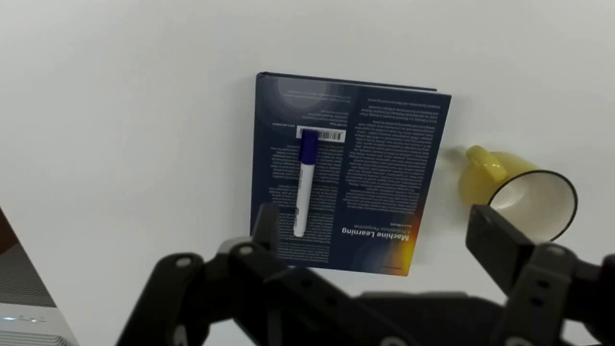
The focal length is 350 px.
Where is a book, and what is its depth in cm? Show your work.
Position in the image: (350, 178)
Edges: (252, 166), (429, 184)
Apparent span = sqrt((429 - 252)^2 + (184 - 166)^2) = 178 px
True span: about 21.0 cm
Depth = focal length * true span / apparent span = 350 * 21.0 / 178 = 41.3 cm
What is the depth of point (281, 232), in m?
0.442
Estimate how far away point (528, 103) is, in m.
0.414
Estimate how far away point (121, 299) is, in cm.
54.3
